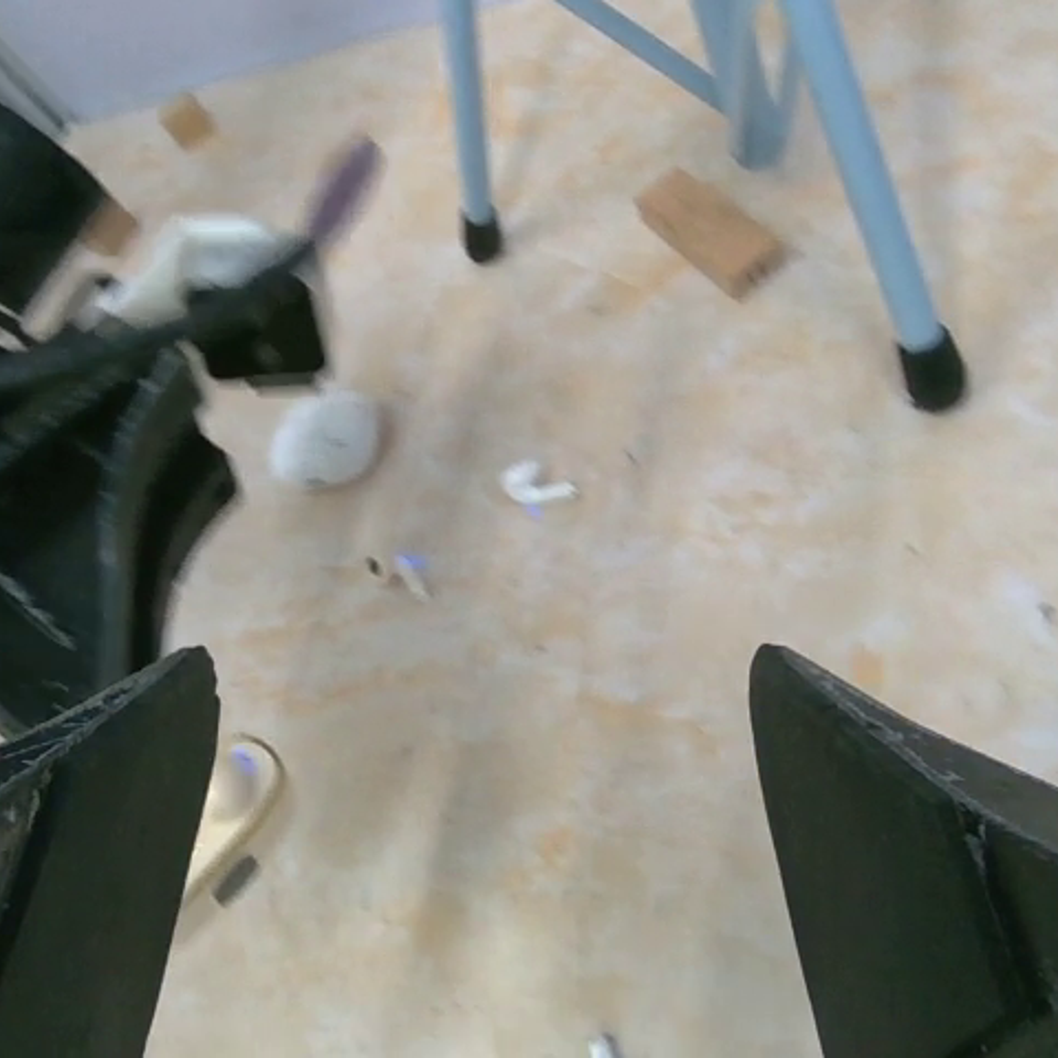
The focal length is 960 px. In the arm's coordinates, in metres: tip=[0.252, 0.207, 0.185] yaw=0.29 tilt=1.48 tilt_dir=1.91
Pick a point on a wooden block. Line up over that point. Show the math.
Wooden block: at (699, 221)
Where the gripper would land: (751, 909)
Offset right in the picture ~ 0.024 m (measured in the arm's xy plane; from this camera angle, the point appears left of the landing spot)
Offset up in the picture ~ 0.272 m
Picture right, in the arm's axes = (cos(yaw), sin(yaw)) = (cos(0.29), sin(0.29)) = (0.958, 0.286)
Picture up, in the arm's axes = (-sin(yaw), cos(yaw)) = (-0.286, 0.958)
Move = offset right * picture right + offset up * picture up = 0.024 * (0.958, 0.286) + 0.272 * (-0.286, 0.958) = (-0.055, 0.267) m
New position = tip + move = (0.252, 0.207) + (-0.055, 0.267) = (0.197, 0.474) m
Length of the move = sqrt((-0.055)**2 + 0.267**2) = 0.273 m
Lined up before moving (within 0.02 m)? 0.273 >= 0.02, so no
